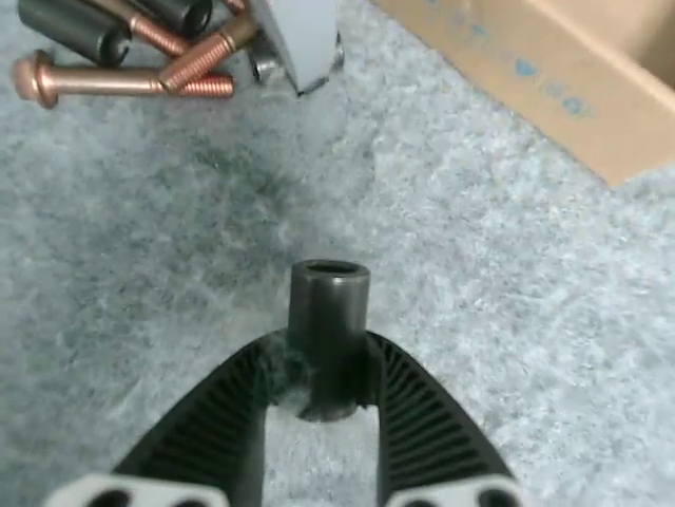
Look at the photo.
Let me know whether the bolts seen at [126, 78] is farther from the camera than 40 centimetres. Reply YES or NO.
NO
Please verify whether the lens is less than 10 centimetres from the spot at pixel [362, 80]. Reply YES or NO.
NO
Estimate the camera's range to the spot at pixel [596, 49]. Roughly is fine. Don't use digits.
Sixteen centimetres
